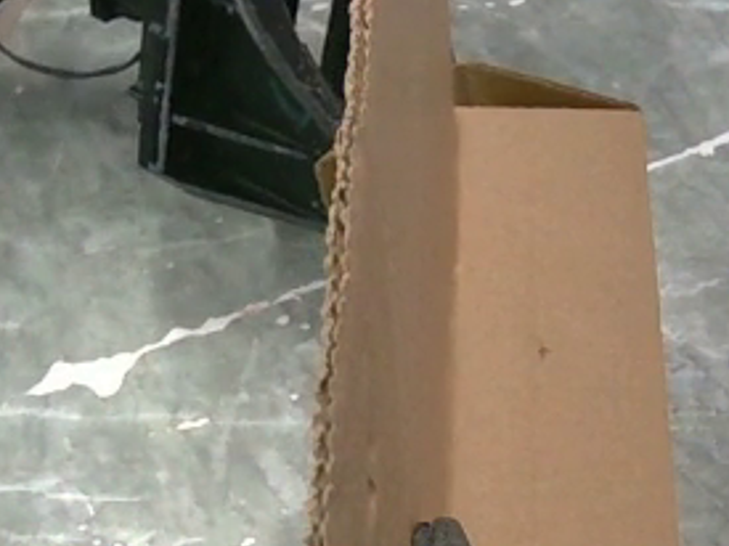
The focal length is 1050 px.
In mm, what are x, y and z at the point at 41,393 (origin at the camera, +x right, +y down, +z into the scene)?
(-112, 43, 372)

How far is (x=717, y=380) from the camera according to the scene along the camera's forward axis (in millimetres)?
323

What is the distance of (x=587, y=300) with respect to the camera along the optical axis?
0.24 metres

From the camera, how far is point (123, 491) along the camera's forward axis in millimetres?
343

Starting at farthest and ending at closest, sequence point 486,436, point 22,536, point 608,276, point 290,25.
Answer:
point 22,536 → point 290,25 → point 608,276 → point 486,436

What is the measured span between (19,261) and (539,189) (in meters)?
0.23

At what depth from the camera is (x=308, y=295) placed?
0.37 m

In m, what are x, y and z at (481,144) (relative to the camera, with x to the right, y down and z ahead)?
(0.029, -0.031, 0.263)

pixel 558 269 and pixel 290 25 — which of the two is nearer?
pixel 558 269

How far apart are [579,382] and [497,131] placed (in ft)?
0.24

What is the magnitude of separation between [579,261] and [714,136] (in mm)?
161

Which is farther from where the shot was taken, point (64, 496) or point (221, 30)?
point (64, 496)

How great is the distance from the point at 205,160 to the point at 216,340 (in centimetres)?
6.7

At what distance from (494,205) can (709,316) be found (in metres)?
0.12

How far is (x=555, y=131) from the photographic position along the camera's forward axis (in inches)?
10.55

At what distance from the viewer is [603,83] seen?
0.40m

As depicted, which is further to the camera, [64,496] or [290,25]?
[64,496]

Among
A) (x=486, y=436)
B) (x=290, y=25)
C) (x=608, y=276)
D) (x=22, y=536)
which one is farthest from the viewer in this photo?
(x=22, y=536)

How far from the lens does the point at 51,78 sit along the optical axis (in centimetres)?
46.4

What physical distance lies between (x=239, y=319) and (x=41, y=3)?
0.20m

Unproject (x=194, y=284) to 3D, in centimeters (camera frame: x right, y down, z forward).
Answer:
(-6.1, 0.5, 38.5)

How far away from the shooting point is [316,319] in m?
0.37

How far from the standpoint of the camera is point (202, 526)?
330mm
